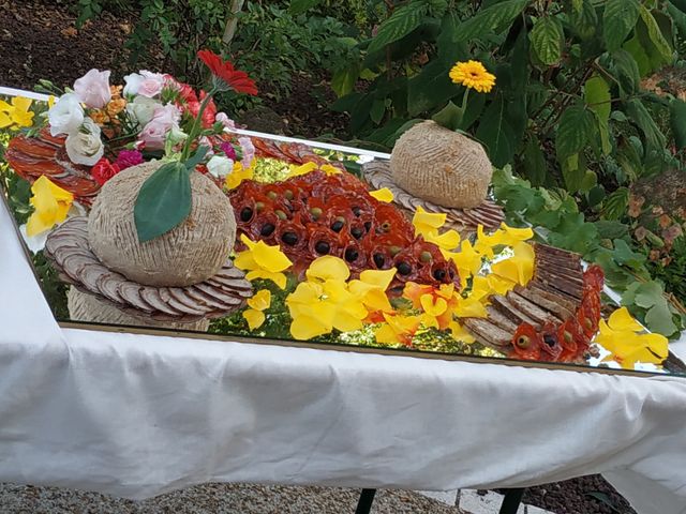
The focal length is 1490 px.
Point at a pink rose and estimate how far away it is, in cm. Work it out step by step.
Location: (160, 126)
Edges: (146, 147), (174, 105)
Size in the image = √((174 − 146)² + (147 − 105)²) = 50 px
Actual size ≈ 8.4 cm
Depth = focal length × actual size ÷ size in the image = 1490 × 8.4 ÷ 50 = 250.3 cm
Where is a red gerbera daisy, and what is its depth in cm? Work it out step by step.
Location: (227, 73)
Edges: (198, 51), (256, 93)
Size in the image = √((256 − 198)² + (93 − 51)²) = 72 px
Actual size ≈ 10.3 cm
Depth = focal length × actual size ÷ size in the image = 1490 × 10.3 ÷ 72 = 213.2 cm
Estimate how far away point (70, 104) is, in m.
2.451
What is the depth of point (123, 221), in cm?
207.8
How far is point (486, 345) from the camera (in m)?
2.172
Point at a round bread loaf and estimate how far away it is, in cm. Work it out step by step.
Location: (168, 247)
Edges: (88, 223), (233, 242)
Size in the image = √((233 − 88)² + (242 − 223)²) = 146 px
Actual size ≈ 20.5 cm
Depth = focal length × actual size ÷ size in the image = 1490 × 20.5 ÷ 146 = 209.2 cm
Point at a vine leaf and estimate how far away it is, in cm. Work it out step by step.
Location: (162, 201)
Edges: (142, 242), (181, 163)
Size in the image = √((181 − 142)² + (242 − 163)²) = 88 px
Actual size ≈ 12.3 cm
Depth = focal length × actual size ÷ size in the image = 1490 × 12.3 ÷ 88 = 208.3 cm
